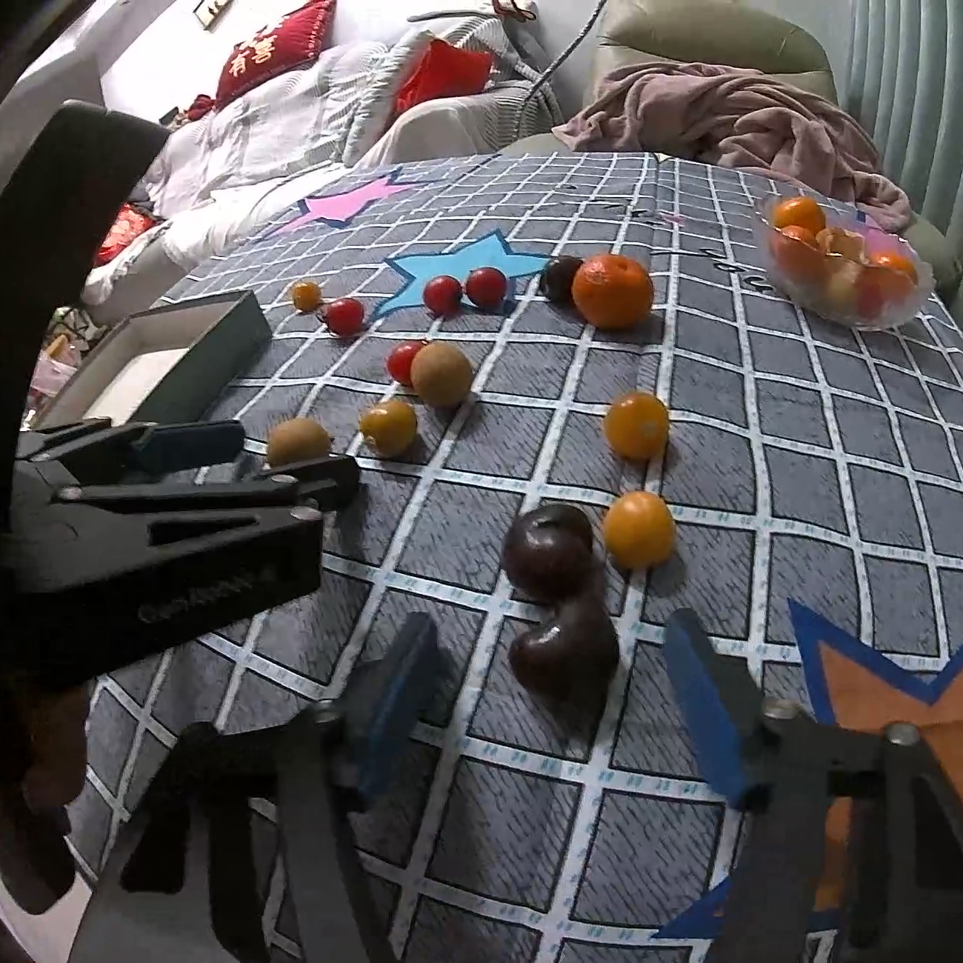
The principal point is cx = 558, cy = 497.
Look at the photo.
What translation vector, in metres, points from the camera to the dark cherry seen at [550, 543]? Axes: x right, y down, z forward.
Answer:
(0.000, 0.010, 0.119)
